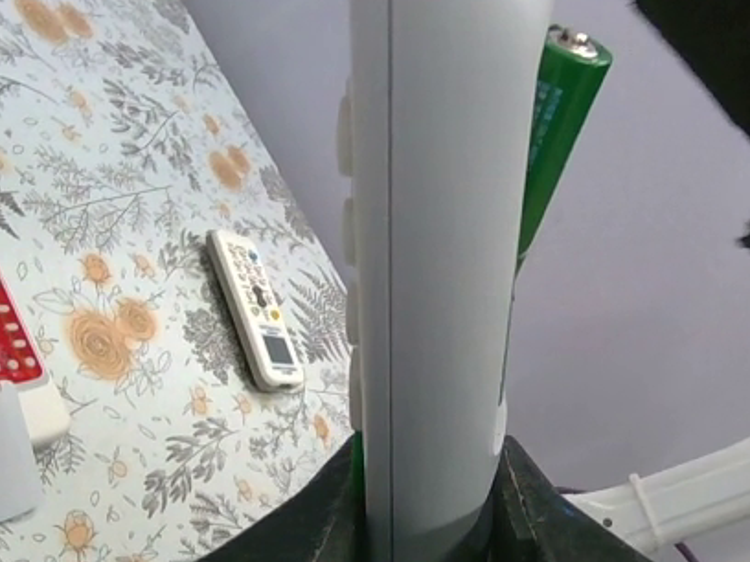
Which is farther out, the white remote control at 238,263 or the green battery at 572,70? white remote control
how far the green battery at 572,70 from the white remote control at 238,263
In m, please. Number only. 0.500
